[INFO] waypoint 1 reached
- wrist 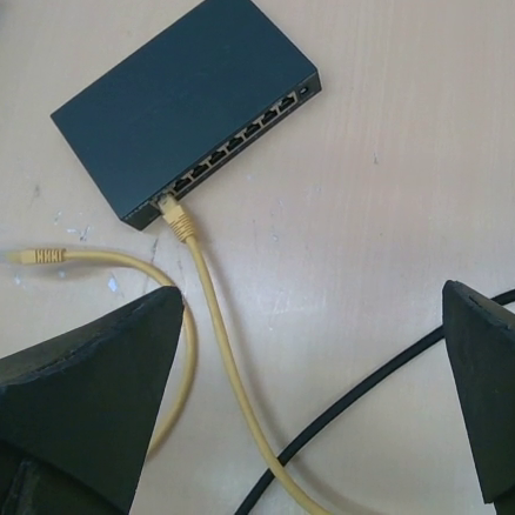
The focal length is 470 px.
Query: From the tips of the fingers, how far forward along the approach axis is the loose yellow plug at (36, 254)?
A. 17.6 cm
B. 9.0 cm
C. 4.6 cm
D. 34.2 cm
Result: B
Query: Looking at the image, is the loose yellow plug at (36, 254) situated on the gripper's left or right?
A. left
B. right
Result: A
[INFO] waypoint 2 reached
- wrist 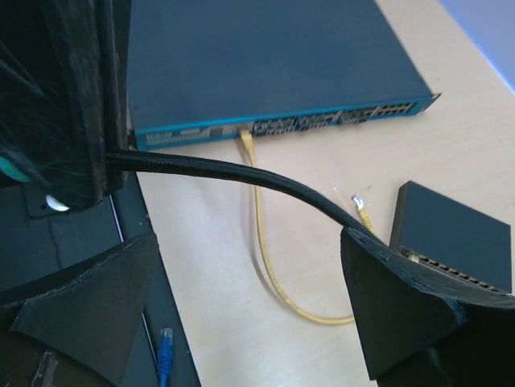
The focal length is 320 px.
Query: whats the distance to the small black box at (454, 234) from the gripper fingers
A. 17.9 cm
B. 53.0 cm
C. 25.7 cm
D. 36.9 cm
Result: D
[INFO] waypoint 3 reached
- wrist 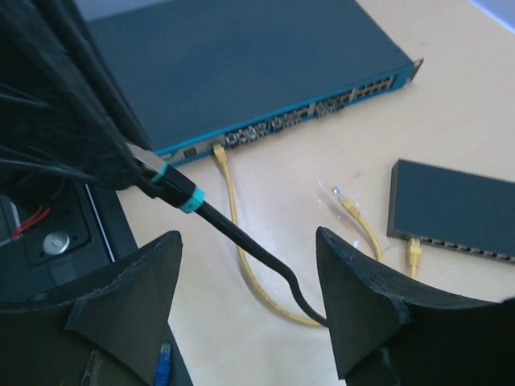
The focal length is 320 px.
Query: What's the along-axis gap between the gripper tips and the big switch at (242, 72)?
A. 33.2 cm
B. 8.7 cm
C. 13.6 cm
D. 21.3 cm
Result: A
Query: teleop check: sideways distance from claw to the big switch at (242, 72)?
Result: left: 1.6 cm
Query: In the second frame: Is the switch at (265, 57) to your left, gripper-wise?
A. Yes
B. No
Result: B
